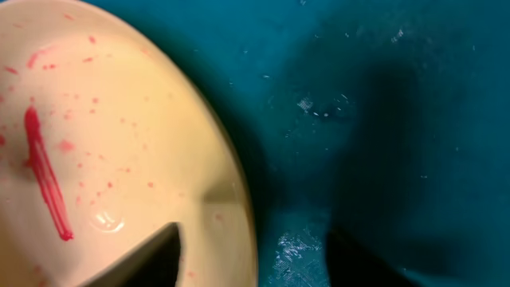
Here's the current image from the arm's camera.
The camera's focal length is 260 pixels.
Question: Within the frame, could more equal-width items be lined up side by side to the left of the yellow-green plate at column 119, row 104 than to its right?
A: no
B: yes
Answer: A

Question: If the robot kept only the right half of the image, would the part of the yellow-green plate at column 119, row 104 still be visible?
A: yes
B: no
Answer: B

